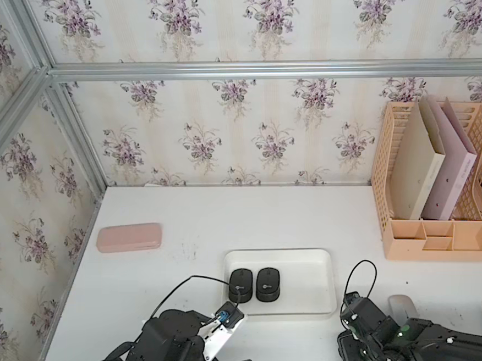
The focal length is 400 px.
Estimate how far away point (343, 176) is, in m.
1.25
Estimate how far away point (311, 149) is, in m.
1.18
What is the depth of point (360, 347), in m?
0.78
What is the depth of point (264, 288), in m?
0.96
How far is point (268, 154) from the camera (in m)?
1.19
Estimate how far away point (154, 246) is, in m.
1.07
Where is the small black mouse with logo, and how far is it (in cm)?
(241, 284), 97.9 cm
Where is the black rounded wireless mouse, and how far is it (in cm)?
(267, 283), 97.0 cm
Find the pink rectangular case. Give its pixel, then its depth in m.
(136, 237), 1.079 m
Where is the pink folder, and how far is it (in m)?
(460, 155), 0.894 m
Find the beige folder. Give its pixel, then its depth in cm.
(417, 152), 102.5 cm
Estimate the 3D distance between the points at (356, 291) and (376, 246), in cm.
28.5
